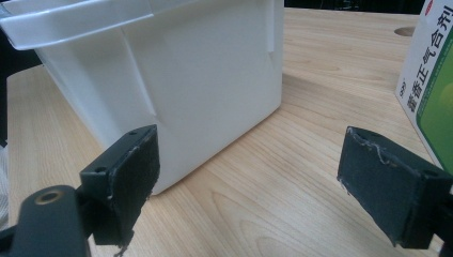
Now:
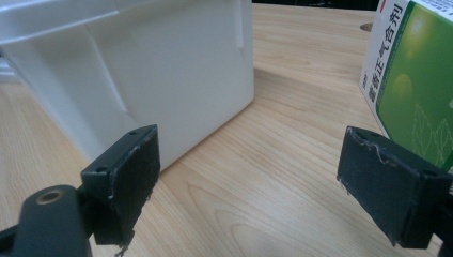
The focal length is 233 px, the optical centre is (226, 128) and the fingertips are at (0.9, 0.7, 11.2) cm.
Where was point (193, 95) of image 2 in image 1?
[221, 100]
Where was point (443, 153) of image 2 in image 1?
out of view
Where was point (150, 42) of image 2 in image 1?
[182, 45]
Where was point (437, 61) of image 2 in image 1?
out of view
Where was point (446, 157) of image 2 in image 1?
out of view
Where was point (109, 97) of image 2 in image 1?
[139, 100]
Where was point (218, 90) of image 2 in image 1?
[246, 95]
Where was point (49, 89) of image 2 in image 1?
[83, 90]
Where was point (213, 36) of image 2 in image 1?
[244, 40]
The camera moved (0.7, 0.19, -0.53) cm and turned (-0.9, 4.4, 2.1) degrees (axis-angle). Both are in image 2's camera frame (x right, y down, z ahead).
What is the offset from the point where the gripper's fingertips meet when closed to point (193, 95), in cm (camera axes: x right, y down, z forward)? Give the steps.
In image 1: (221, 100)
Lens distortion: small
With the camera's turn undone = (221, 100) rotated by (0.9, -4.4, -2.1) degrees = (202, 97)
Shift in x = 202 - 193 = 9 px, too small to triangulate
Depth by eye ≈ 17.4 cm
Right of the camera = (x - centre x) × depth / focal length = (193 - 226) × 17.4 / 233 = -2.5 cm
Down from the camera = (y - centre y) × depth / focal length = (95 - 128) × 17.4 / 233 = -2.5 cm
Offset = (right, down, depth) - fingertips = (-2.5, -2.5, 17.4) - (0.9, 0.7, 11.2) = (-3.4, -3.2, 6.2) cm
Would the fingertips close on that exact spot? no
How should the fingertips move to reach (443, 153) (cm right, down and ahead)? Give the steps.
In image 1: out of view, so can't triangulate
Depth by eye ≈ 11.9 cm
Right of the camera = (x - centre x) × depth / focal length = (443 - 226) × 11.9 / 233 = 11.1 cm
Down from the camera = (y - centre y) × depth / focal length = (153 - 128) × 11.9 / 233 = 1.3 cm
Offset = (right, down, depth) - fingertips = (11.1, 1.3, 11.9) - (0.9, 0.7, 11.2) = (10.2, 0.6, 0.7) cm
Would the fingertips close on that exact spot? no
